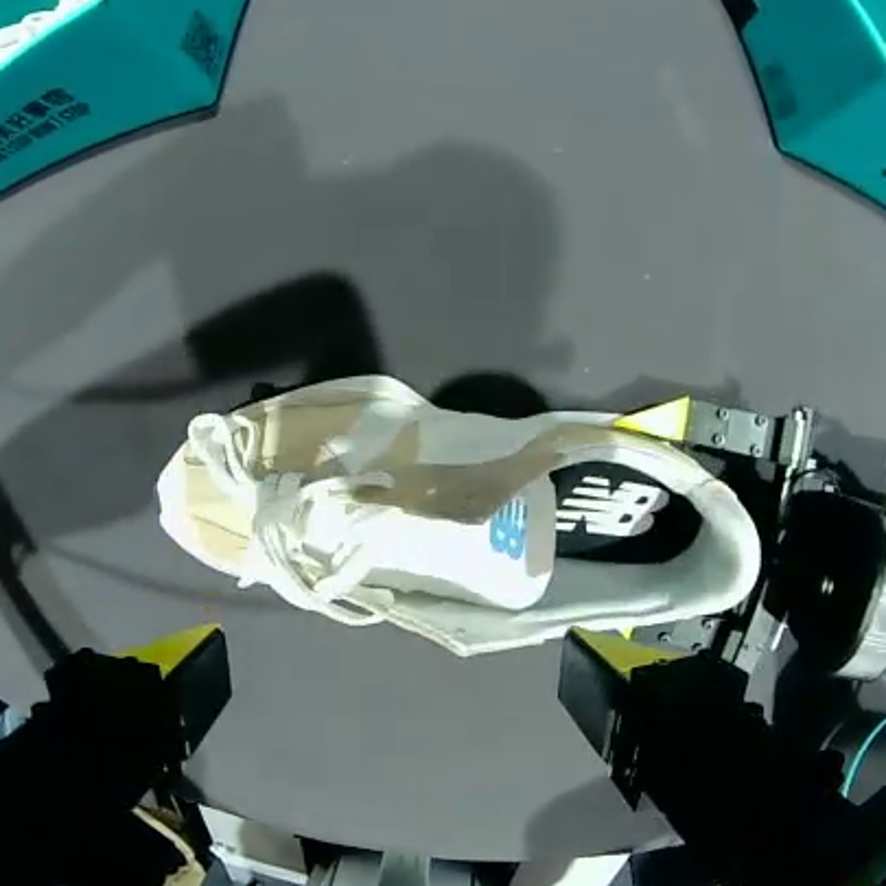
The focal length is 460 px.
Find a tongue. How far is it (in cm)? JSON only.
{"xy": [491, 563], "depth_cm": 16.2}
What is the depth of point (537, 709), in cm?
27.9
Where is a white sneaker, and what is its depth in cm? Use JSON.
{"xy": [375, 504], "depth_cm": 16.4}
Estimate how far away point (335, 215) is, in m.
0.237
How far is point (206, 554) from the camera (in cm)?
21.8
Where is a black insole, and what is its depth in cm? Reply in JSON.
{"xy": [618, 515], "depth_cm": 20.9}
